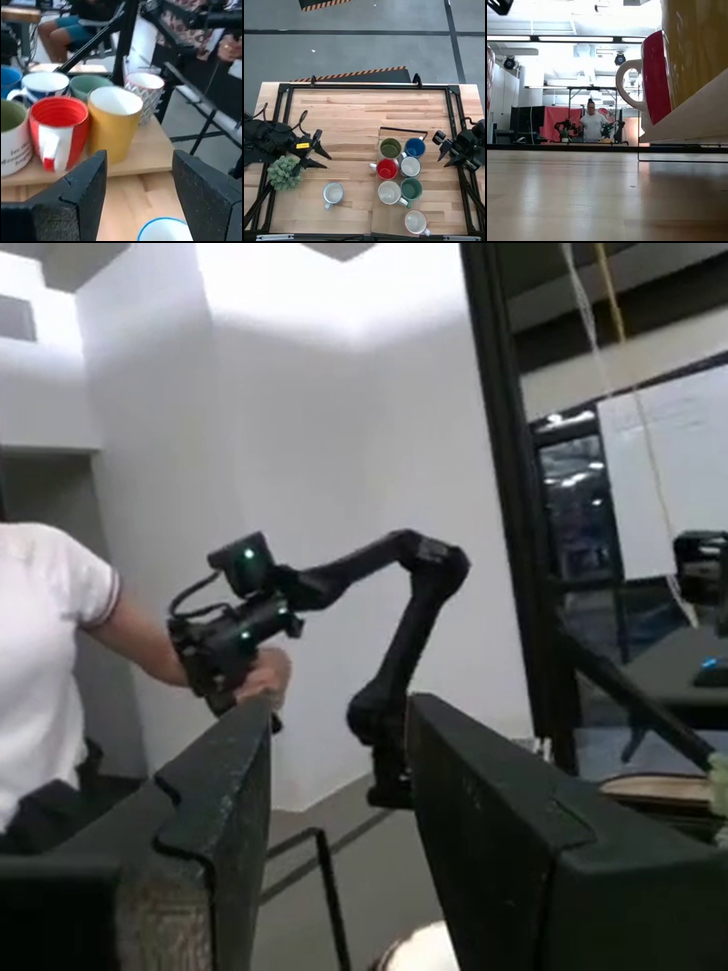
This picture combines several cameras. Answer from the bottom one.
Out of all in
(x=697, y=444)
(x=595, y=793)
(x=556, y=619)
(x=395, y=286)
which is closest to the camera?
(x=595, y=793)

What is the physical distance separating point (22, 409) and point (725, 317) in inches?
133.65

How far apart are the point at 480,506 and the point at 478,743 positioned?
3.454 metres

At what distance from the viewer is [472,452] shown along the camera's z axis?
3402 mm

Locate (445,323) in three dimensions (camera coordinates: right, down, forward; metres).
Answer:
(0.396, -1.404, 3.302)

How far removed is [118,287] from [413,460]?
6.126ft

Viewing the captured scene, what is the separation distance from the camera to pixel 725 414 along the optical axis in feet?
9.767

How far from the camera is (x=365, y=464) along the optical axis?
142.91 inches

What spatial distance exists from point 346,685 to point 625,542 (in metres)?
1.549

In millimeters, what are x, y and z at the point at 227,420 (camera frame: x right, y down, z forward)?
(-678, -928, 3188)

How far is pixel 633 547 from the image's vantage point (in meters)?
3.273

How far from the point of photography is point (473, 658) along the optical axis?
141.23 inches

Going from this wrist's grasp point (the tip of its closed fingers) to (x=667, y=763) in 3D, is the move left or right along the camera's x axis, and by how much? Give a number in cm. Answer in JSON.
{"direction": "right", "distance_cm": 41.8}

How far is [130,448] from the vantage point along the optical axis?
3527 mm

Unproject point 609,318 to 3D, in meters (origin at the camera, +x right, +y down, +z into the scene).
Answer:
(1.179, -1.399, 3.332)

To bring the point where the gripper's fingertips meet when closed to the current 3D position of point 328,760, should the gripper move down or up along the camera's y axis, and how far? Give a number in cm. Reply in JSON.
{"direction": "down", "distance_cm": 80.2}

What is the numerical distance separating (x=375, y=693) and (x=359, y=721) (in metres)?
0.048

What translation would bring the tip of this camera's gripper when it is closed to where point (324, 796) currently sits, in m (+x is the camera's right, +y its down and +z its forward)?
(-0.215, 0.999, 3.415)

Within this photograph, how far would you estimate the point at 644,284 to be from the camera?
127.61 inches

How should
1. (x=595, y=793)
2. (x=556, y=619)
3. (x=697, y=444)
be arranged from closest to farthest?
(x=595, y=793), (x=556, y=619), (x=697, y=444)

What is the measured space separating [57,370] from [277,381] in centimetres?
128.6

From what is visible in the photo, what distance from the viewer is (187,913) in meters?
0.048

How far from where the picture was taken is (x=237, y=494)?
3.227 meters

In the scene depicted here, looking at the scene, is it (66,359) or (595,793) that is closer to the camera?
(595,793)

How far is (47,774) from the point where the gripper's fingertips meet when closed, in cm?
84.2

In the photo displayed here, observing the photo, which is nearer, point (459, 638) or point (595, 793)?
point (595, 793)

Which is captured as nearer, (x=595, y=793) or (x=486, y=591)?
(x=595, y=793)
